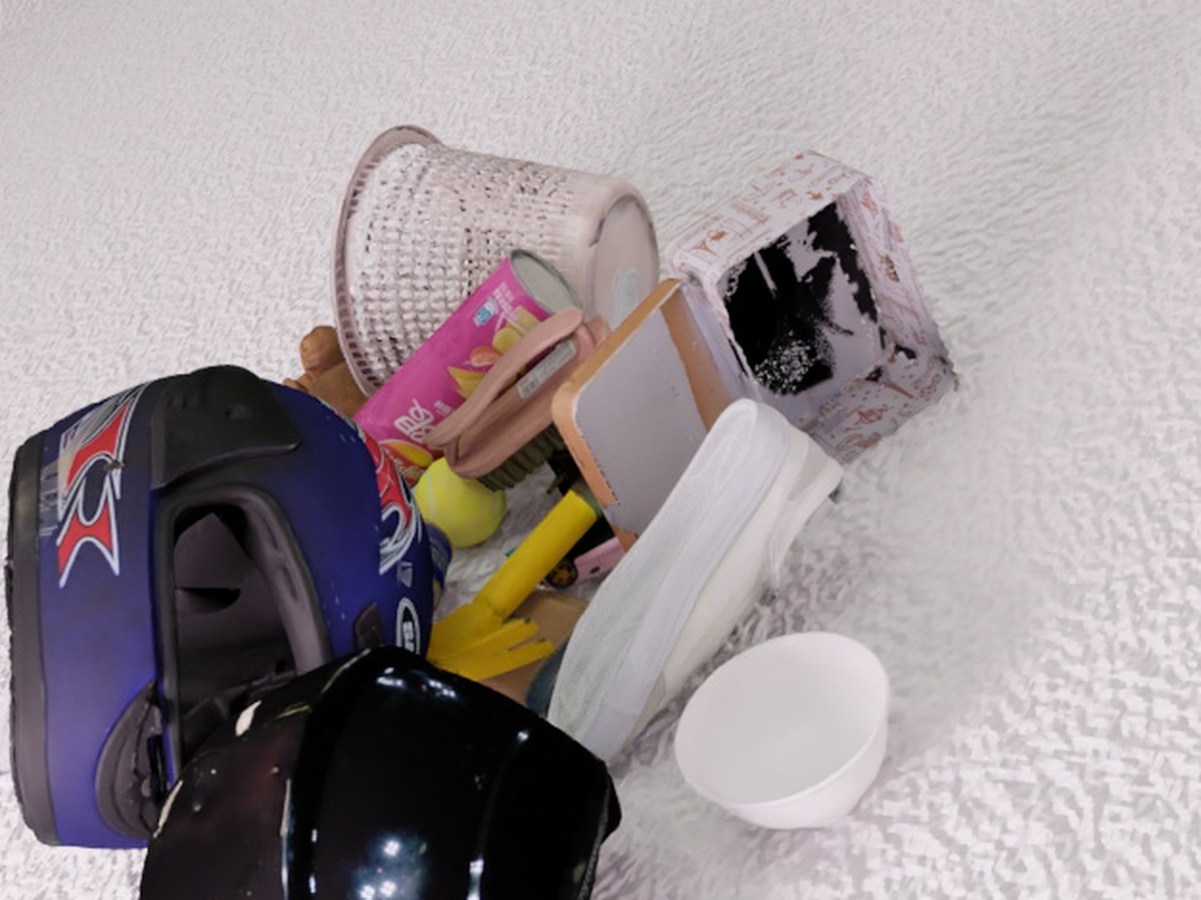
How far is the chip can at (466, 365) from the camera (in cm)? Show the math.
Opposite edges: (552, 268), (382, 450)
True size parallel to the image plane ≈ 17.7 cm
Size in the image = √((552 − 382)² + (450 − 268)²) = 249 px
Focal length ≈ 1760 px
Depth = focal length × true size ÷ size in the image = 1760 × 17.7 ÷ 249 = 125.1 cm
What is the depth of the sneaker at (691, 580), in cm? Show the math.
Opposite edges: (798, 428), (578, 743)
True size parallel to the image plane ≈ 22.6 cm
Size in the image = √((798 − 578)² + (743 − 428)²) = 384 px
Depth = focal length × true size ÷ size in the image = 1760 × 22.6 ÷ 384 = 103.6 cm
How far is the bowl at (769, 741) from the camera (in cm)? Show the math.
Opposite edges: (674, 732), (888, 732)
True size parallel to the image plane ≈ 11.2 cm
Size in the image = 888 − 674 = 214 px
Depth = focal length × true size ÷ size in the image = 1760 × 11.2 ÷ 214 = 92.1 cm
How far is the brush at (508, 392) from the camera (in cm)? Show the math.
Opposite edges: (602, 322), (460, 476)
True size parallel to the image plane ≈ 14.2 cm
Size in the image = √((602 − 460)² + (476 − 322)²) = 209 px
Depth = focal length × true size ÷ size in the image = 1760 × 14.2 ÷ 209 = 119.6 cm
